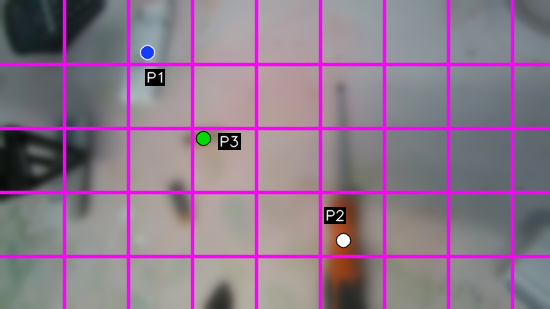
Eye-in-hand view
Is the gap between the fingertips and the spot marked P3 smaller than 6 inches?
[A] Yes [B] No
B

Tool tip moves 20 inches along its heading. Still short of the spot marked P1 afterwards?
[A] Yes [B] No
B

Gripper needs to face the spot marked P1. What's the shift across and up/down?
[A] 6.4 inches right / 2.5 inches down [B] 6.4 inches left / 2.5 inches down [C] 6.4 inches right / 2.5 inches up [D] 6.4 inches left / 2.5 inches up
D

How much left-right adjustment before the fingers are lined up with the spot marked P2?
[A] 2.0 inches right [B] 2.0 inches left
A

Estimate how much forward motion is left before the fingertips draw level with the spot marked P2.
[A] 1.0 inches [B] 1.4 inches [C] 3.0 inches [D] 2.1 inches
C

